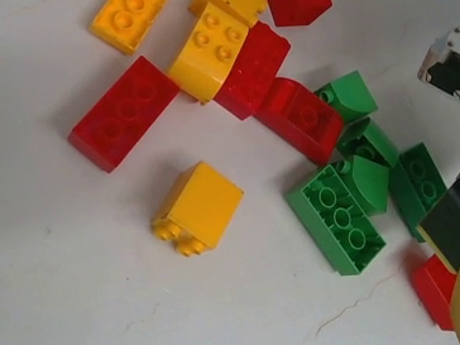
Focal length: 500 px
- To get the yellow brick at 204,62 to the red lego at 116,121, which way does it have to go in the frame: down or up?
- down
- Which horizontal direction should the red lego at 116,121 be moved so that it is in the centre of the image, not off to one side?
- right
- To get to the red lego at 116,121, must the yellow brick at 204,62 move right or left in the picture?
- left
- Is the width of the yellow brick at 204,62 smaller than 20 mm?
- no
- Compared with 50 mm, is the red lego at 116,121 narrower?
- yes
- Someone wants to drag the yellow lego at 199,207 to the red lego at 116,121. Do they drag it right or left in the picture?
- left
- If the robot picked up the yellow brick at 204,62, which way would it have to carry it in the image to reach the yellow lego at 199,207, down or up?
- down
